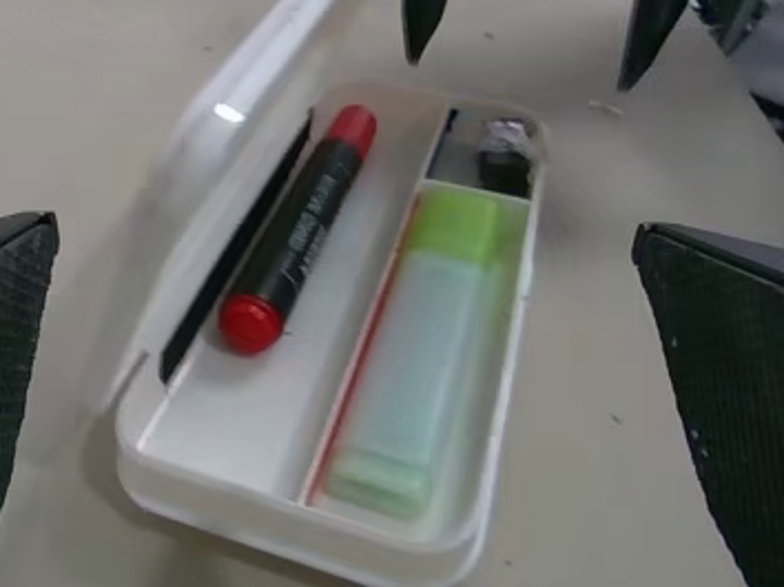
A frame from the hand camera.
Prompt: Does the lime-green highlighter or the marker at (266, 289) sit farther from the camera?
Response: the marker

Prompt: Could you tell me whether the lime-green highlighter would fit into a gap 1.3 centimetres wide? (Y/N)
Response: N

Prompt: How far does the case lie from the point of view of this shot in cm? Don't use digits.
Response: twenty-one centimetres

